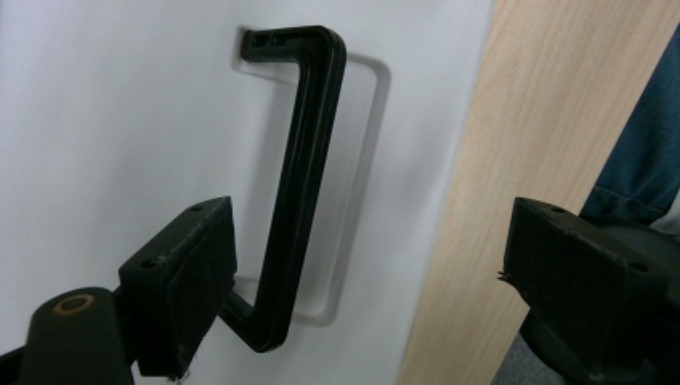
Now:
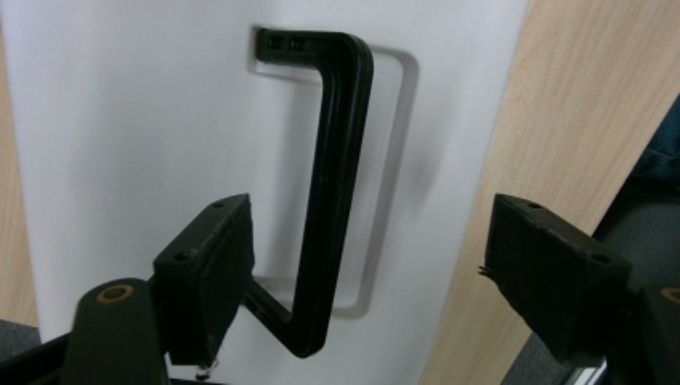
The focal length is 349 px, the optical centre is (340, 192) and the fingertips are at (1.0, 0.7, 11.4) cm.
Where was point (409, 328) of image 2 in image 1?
[378, 340]
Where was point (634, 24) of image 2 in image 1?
[582, 60]
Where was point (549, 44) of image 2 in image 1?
[509, 72]
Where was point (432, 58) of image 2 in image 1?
[403, 67]
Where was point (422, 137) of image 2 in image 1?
[392, 144]
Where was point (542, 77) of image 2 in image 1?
[505, 102]
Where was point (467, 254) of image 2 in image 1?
[437, 267]
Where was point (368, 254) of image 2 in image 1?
[337, 259]
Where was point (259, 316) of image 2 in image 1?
[221, 314]
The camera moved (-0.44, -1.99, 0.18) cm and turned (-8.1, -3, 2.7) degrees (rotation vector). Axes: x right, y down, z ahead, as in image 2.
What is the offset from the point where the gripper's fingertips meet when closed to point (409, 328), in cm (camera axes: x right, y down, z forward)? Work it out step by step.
Same point in image 1: (378, 340)
Lens distortion: small
With the camera's turn undone = (378, 340) rotated by (8.1, 3, -2.7) degrees = (400, 283)
Disparity in y = 283 - 328 = -45 px
Pixels from centre = 283 - 192 = 91 px
Depth = (focal length * move down - pixels from centre * move ahead) / disparity = (349 * (-1.99) - 91 * 0.18) / (-45) = (-694.51 - 16.38) / (-45) = -710.89 / (-45) = 15.8 cm
Right of the camera = (x - centre x) * depth / focal length = (409 - 340) * 15.8 / 349 = 3.1 cm
Down from the camera = (y - centre y) * depth / focal length = (328 - 192) * 15.8 / 349 = 6.2 cm
Offset = (right, down, depth) - fingertips = (3.1, 6.2, 15.8) - (1.0, 0.7, 11.4) = (2.1, 5.5, 4.4) cm
Between the fingers? no
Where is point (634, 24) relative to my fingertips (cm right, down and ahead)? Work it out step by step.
Same point in image 1: (582, 60)
Lens distortion: small
With the camera's turn undone = (582, 60) rotated by (8.1, 3, -2.7) degrees = (621, -20)
Disparity in y = -20 - 24 = -44 px
Pixels from centre = -20 - 192 = -212 px
Depth = (focal length * move down - pixels from centre * move ahead) / disparity = (349 * (-1.99) - (-212) * 0.18) / (-44) = (-694.51 - (-38.16)) / (-44) = -656.35 / (-44) = 14.9 cm
Right of the camera ≈ 12.7 cm
Down from the camera ≈ -7.2 cm
Offset = (right, down, depth) - fingertips = (12.7, -7.2, 14.9) - (1.0, 0.7, 11.4) = (11.7, -7.9, 3.5) cm
Between the fingers? no
